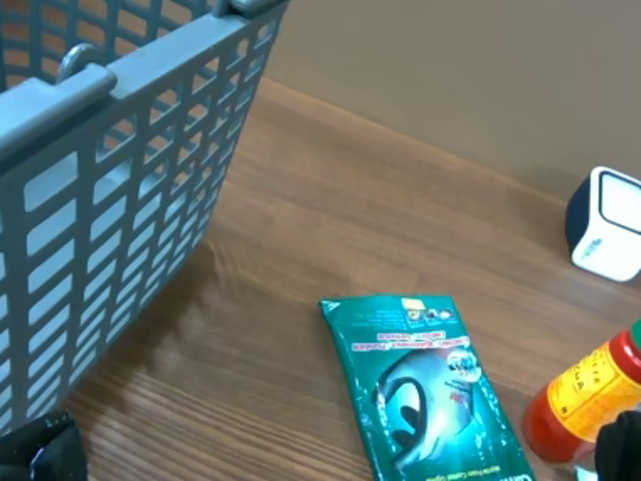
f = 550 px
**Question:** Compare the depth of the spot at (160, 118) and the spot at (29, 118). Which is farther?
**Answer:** the spot at (160, 118)

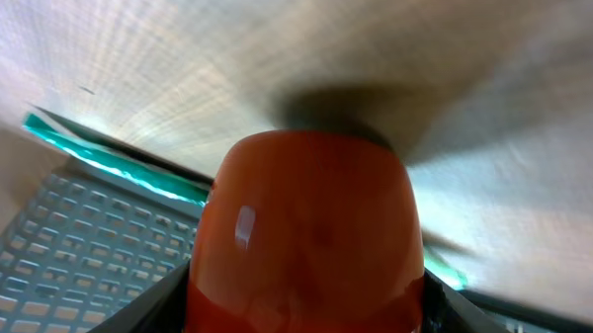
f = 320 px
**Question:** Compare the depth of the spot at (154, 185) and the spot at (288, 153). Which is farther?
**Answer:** the spot at (154, 185)

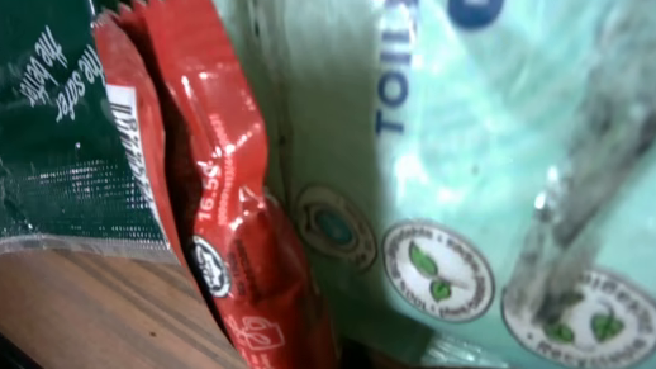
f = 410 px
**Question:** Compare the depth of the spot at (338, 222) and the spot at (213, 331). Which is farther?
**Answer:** the spot at (213, 331)

